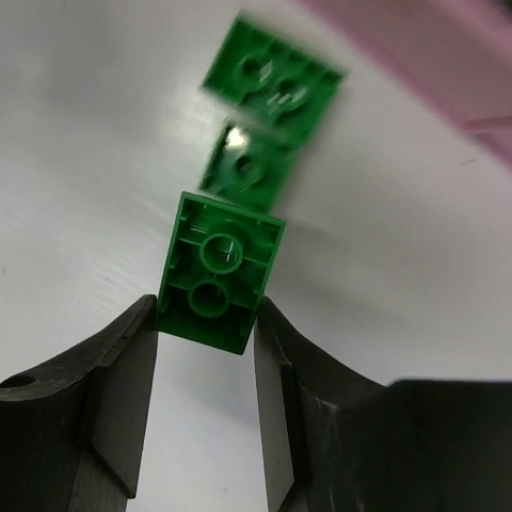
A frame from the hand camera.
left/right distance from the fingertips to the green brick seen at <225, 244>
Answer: Right: 0.7 centimeters.
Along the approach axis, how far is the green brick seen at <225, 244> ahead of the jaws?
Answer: Approximately 1.2 centimeters.
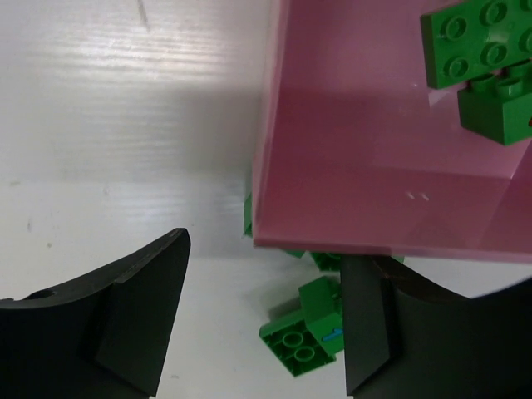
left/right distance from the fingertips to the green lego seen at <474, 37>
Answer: Right: 9.3 centimeters.
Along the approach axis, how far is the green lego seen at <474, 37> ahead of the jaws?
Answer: Approximately 5.8 centimeters.
